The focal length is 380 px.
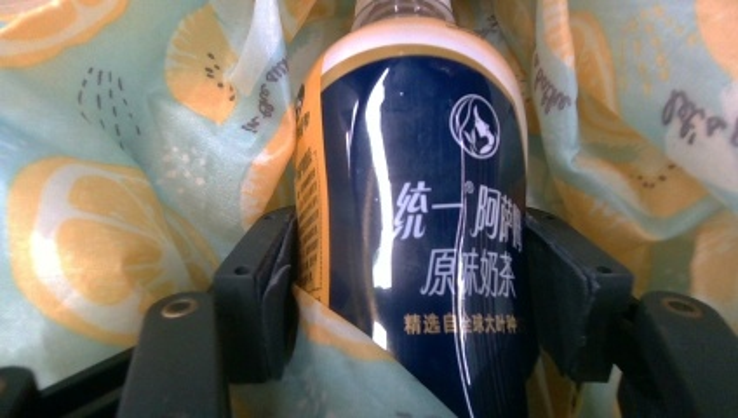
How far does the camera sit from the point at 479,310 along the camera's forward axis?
0.073 m

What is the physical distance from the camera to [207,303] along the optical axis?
0.210 ft

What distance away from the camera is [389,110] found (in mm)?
76

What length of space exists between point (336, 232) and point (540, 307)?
0.047 meters

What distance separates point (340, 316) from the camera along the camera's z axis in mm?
73

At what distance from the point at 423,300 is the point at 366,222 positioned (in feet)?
0.060

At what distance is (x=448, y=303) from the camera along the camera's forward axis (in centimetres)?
7.1

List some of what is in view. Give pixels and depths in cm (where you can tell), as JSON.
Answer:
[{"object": "soft cloth bag", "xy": [105, 216]}, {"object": "glossy bottle", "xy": [427, 227], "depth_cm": 7.2}]

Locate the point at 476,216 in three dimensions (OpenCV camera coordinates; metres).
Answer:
(0.021, 0.001, 0.074)

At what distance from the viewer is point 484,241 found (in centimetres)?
7.4

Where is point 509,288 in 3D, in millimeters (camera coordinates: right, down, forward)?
(29, 16, 77)

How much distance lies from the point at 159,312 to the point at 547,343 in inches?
2.97

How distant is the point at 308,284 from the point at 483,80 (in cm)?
5.7

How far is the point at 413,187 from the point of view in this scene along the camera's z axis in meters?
0.073

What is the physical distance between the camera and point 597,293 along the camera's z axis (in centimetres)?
6.7
